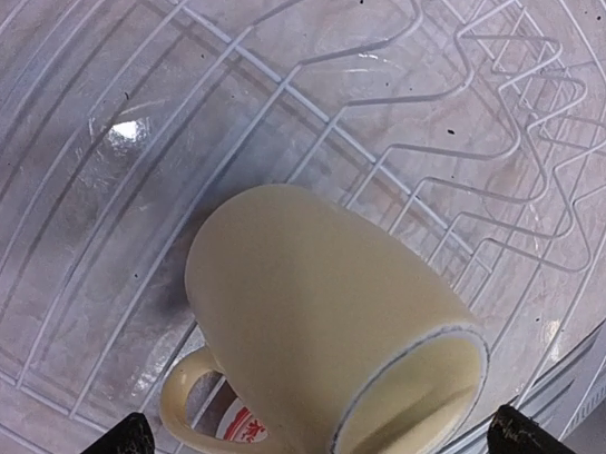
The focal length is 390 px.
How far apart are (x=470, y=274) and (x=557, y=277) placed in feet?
0.374

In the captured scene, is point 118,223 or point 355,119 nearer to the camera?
point 118,223

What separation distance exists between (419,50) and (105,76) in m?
0.178

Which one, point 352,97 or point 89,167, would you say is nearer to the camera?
point 89,167

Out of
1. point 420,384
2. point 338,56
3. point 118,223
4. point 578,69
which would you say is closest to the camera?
point 420,384

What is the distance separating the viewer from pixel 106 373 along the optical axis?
182 mm

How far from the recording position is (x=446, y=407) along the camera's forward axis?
9.8cm

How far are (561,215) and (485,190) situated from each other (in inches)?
4.00

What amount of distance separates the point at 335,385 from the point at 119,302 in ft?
0.452

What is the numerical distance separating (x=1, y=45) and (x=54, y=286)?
128 millimetres

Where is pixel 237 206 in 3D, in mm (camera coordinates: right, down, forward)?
(-26, -8, 154)

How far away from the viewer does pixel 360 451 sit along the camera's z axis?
3.47 inches

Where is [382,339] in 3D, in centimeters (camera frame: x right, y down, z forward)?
(1.9, 2.6, 8.8)

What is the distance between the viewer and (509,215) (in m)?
0.260

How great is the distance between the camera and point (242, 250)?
0.133m

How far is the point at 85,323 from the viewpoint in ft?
0.578

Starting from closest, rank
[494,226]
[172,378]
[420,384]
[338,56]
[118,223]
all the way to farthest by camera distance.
[420,384] < [172,378] < [118,223] < [338,56] < [494,226]

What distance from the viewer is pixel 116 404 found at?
0.607ft

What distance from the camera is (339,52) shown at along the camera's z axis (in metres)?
0.203

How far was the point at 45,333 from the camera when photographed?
0.169 meters

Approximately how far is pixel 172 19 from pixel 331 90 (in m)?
0.092

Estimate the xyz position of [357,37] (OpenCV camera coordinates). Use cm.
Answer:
(3.0, -10.8, 20.5)

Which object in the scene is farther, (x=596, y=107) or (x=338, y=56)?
(x=596, y=107)
